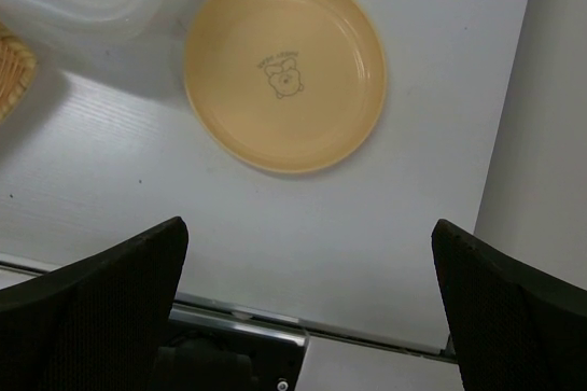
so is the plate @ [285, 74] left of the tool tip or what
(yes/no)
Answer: Yes.
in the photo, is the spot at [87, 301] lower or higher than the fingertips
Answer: Lower.
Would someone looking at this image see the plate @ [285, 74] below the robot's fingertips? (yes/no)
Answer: No.
